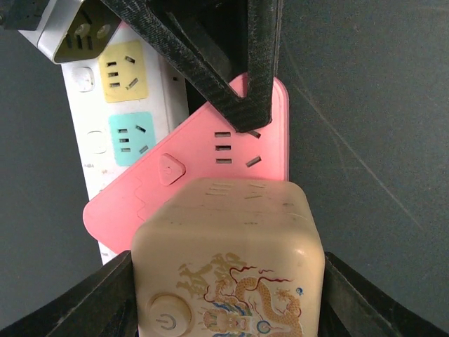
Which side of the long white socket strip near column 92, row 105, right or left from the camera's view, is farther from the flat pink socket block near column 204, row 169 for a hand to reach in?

left

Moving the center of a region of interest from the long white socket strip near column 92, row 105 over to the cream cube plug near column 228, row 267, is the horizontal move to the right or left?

right

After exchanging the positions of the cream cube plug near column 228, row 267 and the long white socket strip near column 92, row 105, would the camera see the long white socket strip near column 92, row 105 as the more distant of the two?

no

